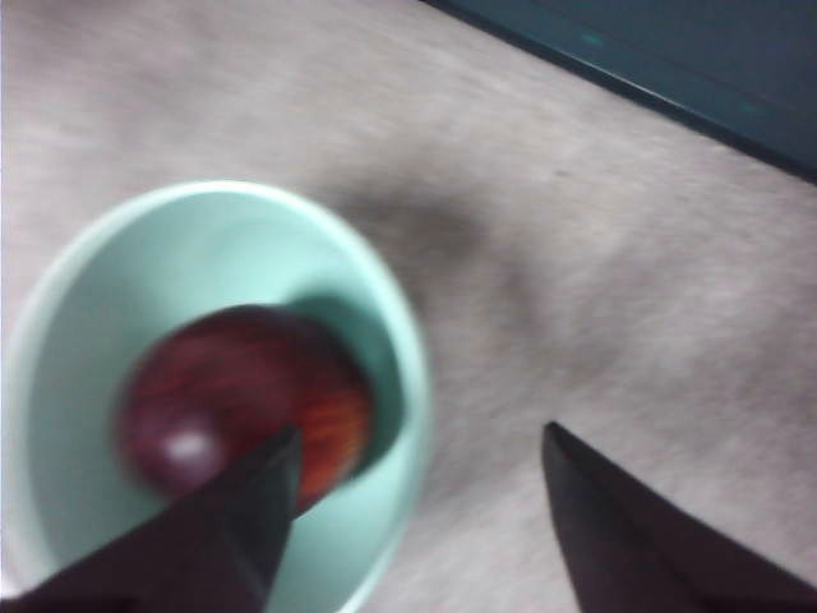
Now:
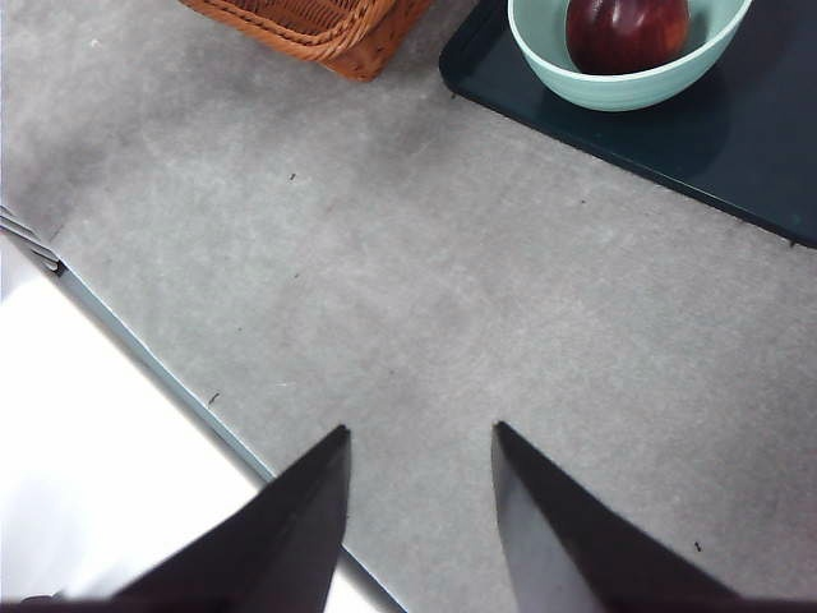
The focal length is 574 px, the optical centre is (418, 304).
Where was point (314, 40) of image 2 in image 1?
out of view
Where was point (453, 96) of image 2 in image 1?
out of view
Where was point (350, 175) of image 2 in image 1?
[162, 131]
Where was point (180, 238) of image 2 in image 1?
out of view
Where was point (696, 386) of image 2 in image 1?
[773, 535]
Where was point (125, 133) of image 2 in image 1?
out of view
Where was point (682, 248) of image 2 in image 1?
[747, 267]
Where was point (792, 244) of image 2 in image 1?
out of view
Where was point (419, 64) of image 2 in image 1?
out of view
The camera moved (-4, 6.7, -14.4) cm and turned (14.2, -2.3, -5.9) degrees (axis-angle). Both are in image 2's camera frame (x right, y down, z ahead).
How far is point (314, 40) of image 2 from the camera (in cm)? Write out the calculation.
Match in image 1: out of view, so can't triangulate
Depth by eye ≈ 34.7 cm
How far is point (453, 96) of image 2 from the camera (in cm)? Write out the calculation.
Match in image 1: out of view, so can't triangulate
Depth by eye ≈ 37.8 cm
